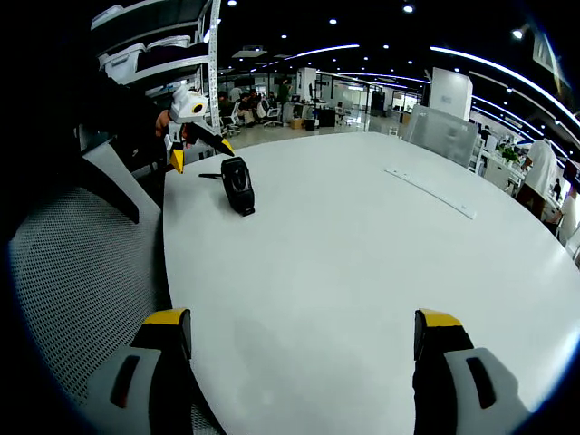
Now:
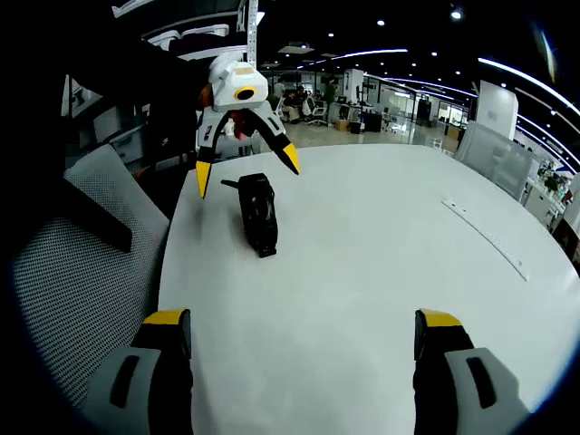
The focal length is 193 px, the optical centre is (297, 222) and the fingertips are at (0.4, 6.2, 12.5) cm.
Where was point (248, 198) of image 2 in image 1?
[232, 171]
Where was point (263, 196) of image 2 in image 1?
[242, 169]
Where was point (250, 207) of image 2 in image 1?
[234, 177]
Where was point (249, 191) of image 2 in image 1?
[232, 167]
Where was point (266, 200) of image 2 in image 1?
[245, 173]
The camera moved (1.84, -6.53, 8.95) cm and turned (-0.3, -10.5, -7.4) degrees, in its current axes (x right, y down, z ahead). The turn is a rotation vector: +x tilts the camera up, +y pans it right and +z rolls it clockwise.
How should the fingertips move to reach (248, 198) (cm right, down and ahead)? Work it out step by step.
Same point in image 1: (232, 171)
Lens distortion: too large to triangulate
Estimated depth ~ 24.0 cm
Right of the camera ~ -6.2 cm
Down from the camera ~ -3.1 cm
Offset = (right, down, depth) - fingertips = (-6.2, -3.1, 24.0) - (0.4, 6.2, 12.5) = (-6.6, -9.3, 11.5) cm
Between the fingers? no
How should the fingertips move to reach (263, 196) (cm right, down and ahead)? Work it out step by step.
Same point in image 1: (242, 169)
Lens distortion: too large to triangulate
Estimated depth ~ 24.3 cm
Right of the camera ~ -4.4 cm
Down from the camera ~ -3.4 cm
Offset = (right, down, depth) - fingertips = (-4.4, -3.4, 24.3) - (0.4, 6.2, 12.5) = (-4.8, -9.6, 11.8) cm
Between the fingers? no
